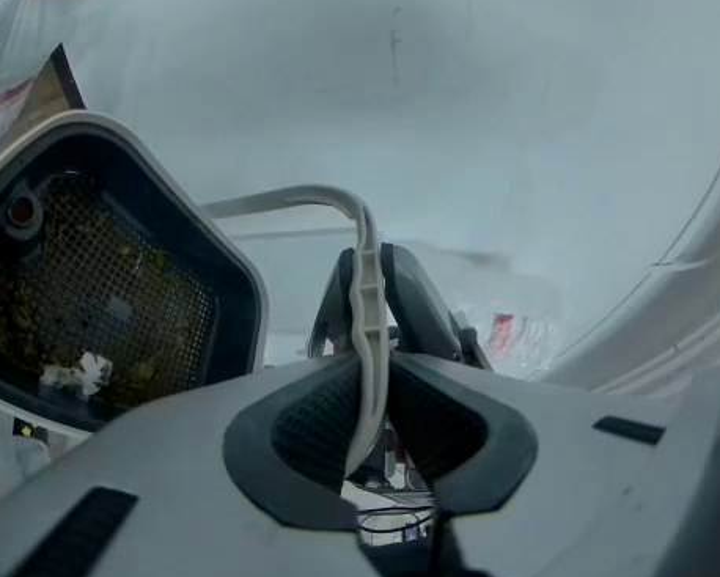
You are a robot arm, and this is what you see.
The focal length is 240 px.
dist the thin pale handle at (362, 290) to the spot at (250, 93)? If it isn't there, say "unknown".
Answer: Approximately 49.9 cm.
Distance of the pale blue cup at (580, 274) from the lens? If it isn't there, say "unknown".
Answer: unknown
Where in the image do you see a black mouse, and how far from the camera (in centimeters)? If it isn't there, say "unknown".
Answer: unknown
